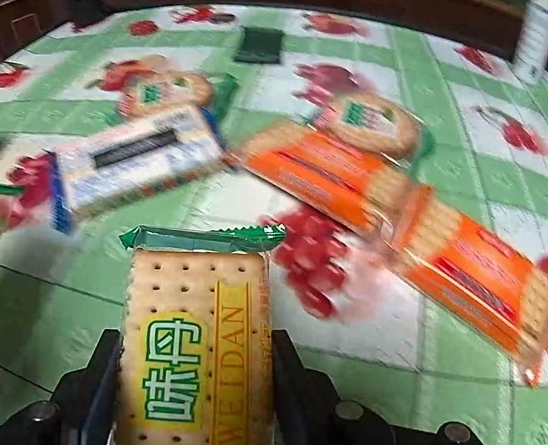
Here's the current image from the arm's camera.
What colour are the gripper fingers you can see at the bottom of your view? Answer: They are black.
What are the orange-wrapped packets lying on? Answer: They are lying on a checked tablecloth with a fruit print.
Which of these is closer to the viewer: the surface at (231, 310) or the surface at (428, 177)? Reply in plain English. Answer: The surface at (231, 310), it seems.
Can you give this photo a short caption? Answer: A gripper holds a packaged cracker above a table scattered with other wrapped snacks.
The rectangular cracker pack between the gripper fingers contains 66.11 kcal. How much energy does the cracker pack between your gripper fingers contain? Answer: It contains 66.11 kcal.
Work out how far the green fruit-print tablecloth located at (474, 84) is from the camera's viewpoint. Reply in plain English. Answer: Maybe 380 mm.
